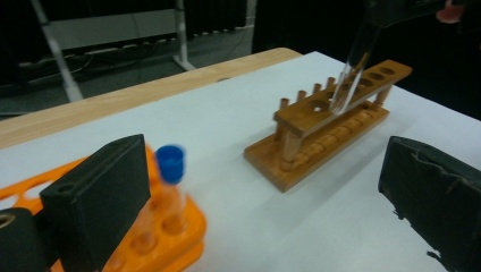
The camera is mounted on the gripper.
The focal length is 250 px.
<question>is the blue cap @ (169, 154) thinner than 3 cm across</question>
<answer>yes</answer>
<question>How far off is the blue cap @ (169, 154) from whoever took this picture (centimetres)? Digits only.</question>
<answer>13.4</answer>
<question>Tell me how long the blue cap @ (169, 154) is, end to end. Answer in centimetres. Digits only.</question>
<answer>2.1</answer>
